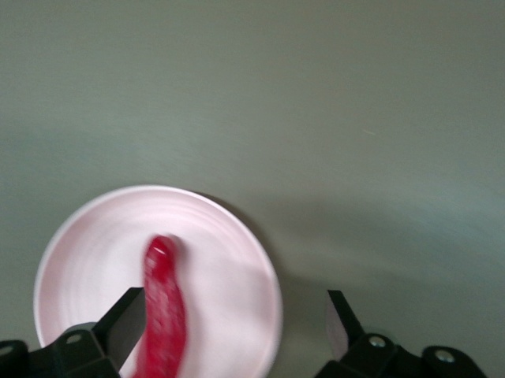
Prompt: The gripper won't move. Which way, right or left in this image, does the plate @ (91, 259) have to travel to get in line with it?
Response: right

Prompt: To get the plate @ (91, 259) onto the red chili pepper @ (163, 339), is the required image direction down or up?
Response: down

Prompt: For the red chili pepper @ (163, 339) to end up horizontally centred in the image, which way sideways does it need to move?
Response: right

